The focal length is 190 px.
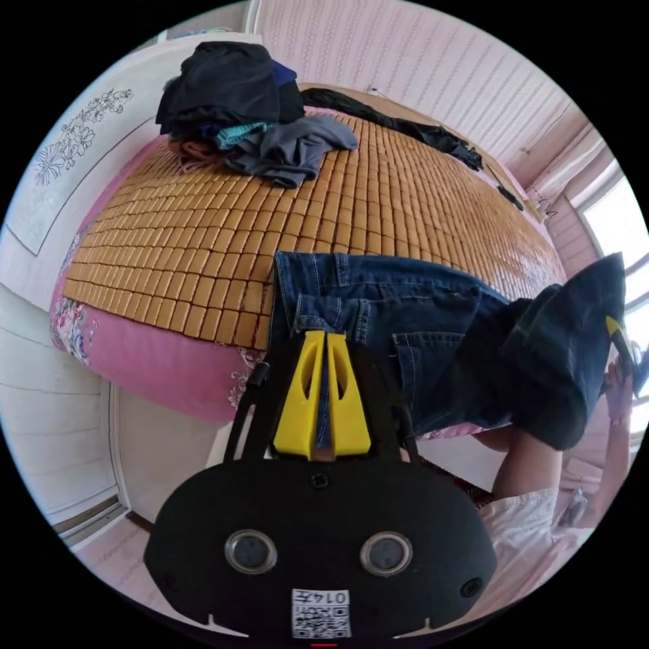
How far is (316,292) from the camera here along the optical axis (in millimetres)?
200

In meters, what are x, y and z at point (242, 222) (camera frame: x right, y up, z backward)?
(-0.113, 0.147, -0.216)

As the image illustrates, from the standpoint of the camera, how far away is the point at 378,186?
0.283 metres

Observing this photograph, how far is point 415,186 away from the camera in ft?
1.020

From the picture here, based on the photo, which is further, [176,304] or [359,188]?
[359,188]

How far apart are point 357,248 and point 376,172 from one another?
22.3cm

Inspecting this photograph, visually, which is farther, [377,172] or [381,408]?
[377,172]

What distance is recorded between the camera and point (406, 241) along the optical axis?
0.828 ft

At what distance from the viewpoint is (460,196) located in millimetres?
347

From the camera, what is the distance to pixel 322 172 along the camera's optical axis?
0.265m

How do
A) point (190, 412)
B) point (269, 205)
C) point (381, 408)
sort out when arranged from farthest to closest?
point (269, 205)
point (190, 412)
point (381, 408)

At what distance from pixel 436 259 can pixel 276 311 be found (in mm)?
250

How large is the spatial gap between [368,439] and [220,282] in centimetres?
21.4

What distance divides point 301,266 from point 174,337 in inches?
6.58

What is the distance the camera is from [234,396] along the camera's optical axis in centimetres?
17.8

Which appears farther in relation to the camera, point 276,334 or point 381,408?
point 276,334

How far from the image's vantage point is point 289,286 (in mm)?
191

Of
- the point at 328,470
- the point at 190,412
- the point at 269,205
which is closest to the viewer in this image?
the point at 328,470

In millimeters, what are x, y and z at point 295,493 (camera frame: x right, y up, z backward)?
(-9, -46, -42)

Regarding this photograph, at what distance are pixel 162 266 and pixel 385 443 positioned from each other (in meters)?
0.299

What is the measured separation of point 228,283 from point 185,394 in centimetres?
13.5

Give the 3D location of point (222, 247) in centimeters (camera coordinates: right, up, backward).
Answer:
(-13.2, 10.7, -20.5)

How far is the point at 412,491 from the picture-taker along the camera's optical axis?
0.041 m
